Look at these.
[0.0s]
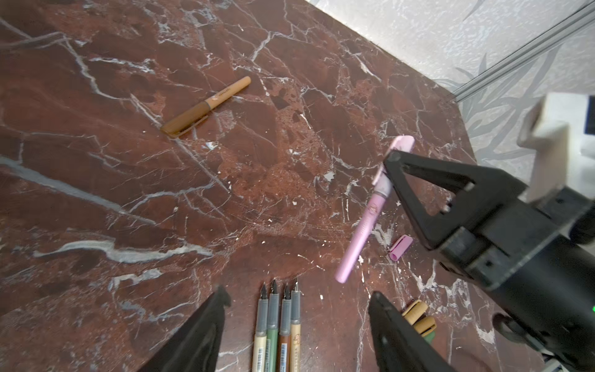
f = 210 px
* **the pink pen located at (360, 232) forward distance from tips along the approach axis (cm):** 9.1
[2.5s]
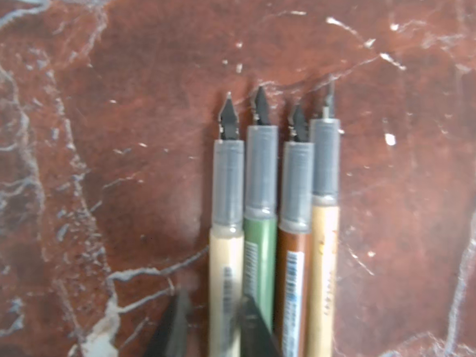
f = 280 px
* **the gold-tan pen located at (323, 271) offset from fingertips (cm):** 4.4 to the right, 0.3 up, 1.4 forward
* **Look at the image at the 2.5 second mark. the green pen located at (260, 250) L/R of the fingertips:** right
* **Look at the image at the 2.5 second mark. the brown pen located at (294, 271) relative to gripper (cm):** 3.1 to the right, 0.6 up, 1.1 forward
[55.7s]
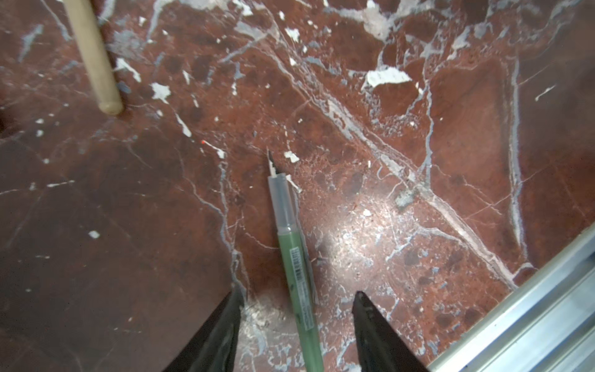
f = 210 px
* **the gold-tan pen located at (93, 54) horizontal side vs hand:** left
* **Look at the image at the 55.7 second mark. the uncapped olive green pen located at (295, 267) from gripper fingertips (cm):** 2.7
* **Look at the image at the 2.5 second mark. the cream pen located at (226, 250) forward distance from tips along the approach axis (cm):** 0.9
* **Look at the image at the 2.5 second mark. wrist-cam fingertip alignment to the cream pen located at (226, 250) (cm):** 0.6 to the right, 1.8 up
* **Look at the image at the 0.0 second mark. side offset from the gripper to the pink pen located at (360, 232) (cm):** 6.0 to the right
